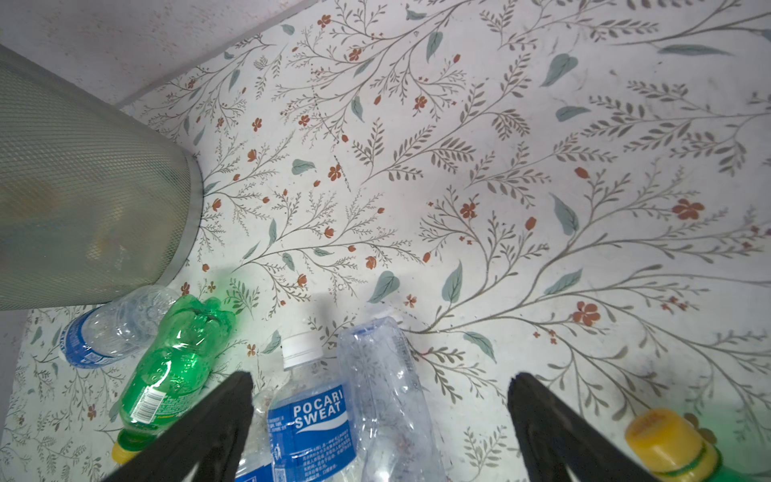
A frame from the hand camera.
[request] gripper needs to line up with the green bottle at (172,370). which way should it move sideways, left or right?
[reply] Left.
[request] Is the green bottle to the left or right of the blue label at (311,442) in the image?
[reply] Left.
[request] Moving the gripper 0.3 m ahead, are its fingertips carried past the green bottle? (yes/no)
[reply] Yes.
[request] Would the gripper's fingertips be short of the blue label after a 0.06 m push forward? (yes/no)
[reply] No.
